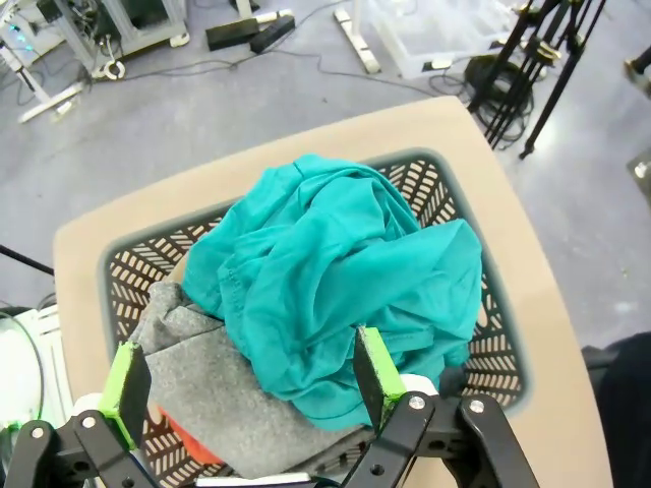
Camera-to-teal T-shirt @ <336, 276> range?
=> 0.17 metres
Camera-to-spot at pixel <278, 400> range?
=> 0.22 metres
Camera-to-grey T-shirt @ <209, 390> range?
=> 0.21 metres
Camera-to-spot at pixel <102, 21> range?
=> 1.40 metres
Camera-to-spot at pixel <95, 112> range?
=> 1.54 metres
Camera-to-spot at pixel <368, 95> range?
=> 1.49 metres
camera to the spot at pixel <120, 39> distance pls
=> 1.49 metres
